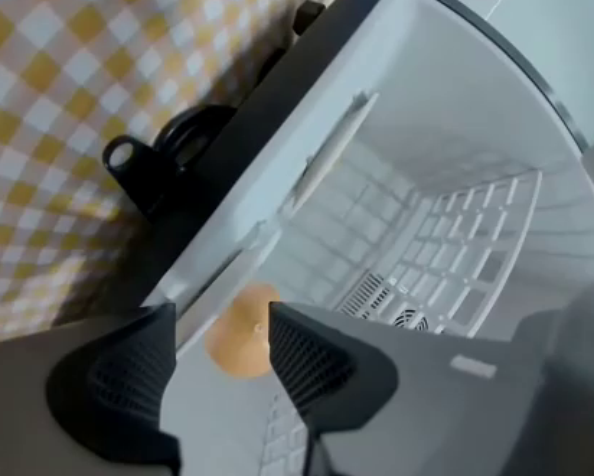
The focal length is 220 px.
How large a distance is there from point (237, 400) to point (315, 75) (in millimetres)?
308

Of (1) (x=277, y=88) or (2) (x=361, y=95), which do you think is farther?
(2) (x=361, y=95)

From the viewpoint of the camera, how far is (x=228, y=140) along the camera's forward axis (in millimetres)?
84

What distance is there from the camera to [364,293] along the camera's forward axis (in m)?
0.31

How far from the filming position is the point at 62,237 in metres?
0.07

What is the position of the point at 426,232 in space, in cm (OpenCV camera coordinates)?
(16.1, -0.2, 26.9)

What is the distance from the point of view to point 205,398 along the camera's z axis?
0.19 m

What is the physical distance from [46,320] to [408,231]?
393mm

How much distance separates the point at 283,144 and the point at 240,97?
0.258ft

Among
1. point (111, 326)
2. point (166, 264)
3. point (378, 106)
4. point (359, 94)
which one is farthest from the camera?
point (378, 106)

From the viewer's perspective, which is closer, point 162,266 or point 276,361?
point 162,266

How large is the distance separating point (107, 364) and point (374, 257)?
0.31m

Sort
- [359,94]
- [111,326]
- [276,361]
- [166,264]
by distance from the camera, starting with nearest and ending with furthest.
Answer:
[111,326] → [166,264] → [276,361] → [359,94]

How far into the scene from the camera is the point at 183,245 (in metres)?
0.08

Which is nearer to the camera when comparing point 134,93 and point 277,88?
point 134,93

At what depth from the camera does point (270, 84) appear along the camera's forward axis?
85 mm

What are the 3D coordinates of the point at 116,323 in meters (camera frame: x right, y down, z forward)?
(-0.061, 0.034, 0.059)

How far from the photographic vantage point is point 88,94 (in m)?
0.04

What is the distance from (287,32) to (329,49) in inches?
2.98

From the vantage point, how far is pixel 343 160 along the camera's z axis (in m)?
0.29

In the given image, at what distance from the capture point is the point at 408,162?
10.57 inches

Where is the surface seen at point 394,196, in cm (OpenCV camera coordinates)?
(13.7, -5.3, 30.4)

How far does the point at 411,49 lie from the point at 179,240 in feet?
0.69
